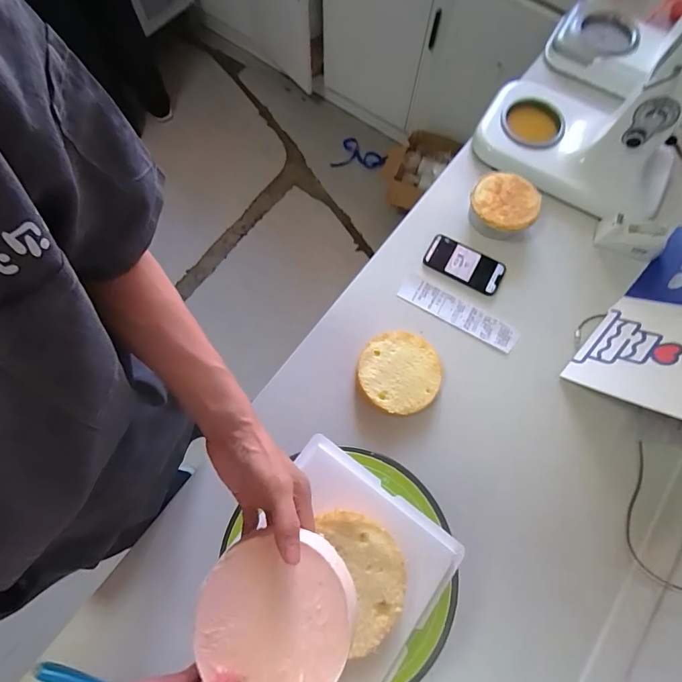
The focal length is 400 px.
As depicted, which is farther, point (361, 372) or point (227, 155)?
point (227, 155)

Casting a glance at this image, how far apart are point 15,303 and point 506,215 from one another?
74.9 cm

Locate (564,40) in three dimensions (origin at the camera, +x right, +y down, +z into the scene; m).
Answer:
(0.502, -0.675, 0.891)

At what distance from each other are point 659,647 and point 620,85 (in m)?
1.062

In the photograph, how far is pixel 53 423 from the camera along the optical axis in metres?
0.273

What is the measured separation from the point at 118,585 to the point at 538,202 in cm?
97.2

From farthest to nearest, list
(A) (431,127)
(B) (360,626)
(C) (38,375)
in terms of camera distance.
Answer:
(A) (431,127), (B) (360,626), (C) (38,375)

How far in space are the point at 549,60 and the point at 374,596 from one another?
113.7 centimetres

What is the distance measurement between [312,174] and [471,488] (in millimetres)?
1447

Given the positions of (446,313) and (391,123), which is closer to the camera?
(446,313)

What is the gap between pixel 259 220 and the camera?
5.519 feet

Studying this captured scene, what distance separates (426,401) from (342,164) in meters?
1.431

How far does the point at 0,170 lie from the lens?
19.3 cm

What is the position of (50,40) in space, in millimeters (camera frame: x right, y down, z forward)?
(-170, -176, 232)

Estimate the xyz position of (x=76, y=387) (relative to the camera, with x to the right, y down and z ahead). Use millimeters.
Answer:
(-187, 33, 280)

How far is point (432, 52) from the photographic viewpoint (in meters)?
1.375

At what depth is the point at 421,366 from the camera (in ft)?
2.227

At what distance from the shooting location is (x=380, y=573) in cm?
44.6

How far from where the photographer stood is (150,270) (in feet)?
1.222

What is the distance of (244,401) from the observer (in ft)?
1.298

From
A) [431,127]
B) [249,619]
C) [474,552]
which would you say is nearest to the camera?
[249,619]

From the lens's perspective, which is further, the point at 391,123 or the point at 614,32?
the point at 391,123

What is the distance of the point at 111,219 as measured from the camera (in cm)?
33.5
